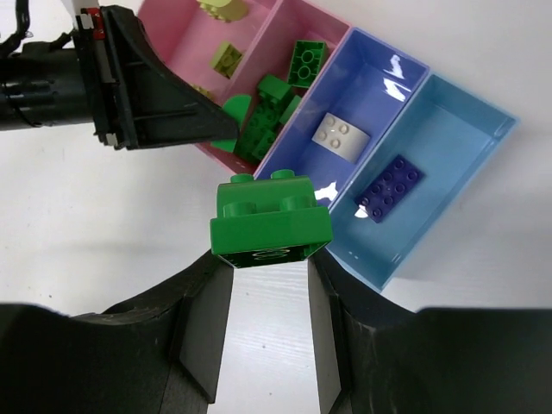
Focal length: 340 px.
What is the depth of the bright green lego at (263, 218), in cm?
8.9
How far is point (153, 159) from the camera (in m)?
0.44
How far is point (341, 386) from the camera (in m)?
0.07
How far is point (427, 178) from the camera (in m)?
0.32
